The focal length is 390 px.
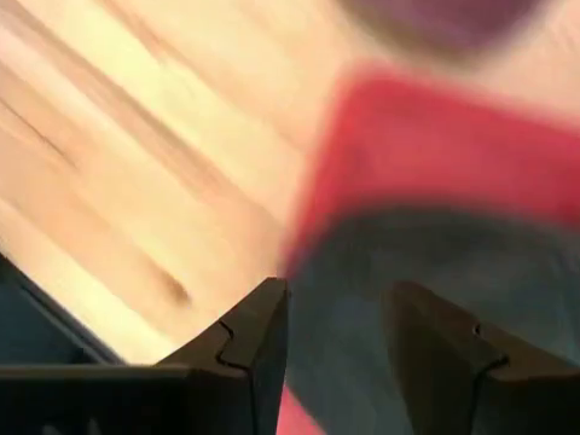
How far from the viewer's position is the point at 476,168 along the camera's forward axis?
0.257 meters

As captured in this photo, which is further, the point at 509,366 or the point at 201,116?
the point at 201,116

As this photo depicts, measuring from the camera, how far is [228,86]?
0.284 m

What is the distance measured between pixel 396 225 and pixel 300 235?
7.0 cm

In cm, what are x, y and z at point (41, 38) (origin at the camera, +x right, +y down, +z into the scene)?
(-19.3, -13.9, 30.9)

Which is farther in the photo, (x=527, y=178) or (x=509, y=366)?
(x=527, y=178)

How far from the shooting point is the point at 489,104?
9.77 inches

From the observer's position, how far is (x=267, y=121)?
0.282m

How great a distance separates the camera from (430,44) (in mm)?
249

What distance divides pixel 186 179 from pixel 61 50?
140 millimetres

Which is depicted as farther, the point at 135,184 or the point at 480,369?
the point at 135,184

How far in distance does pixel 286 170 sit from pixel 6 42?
24.8cm

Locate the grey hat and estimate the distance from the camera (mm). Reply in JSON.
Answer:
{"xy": [489, 302], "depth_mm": 256}

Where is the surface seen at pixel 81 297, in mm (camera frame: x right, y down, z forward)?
(-183, 71, 349)

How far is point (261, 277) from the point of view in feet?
1.003

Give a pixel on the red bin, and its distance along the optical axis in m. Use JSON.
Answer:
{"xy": [441, 133], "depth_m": 0.258}

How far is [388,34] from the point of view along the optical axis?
10.00 inches

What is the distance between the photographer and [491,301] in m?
0.256

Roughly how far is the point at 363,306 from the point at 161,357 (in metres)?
0.184
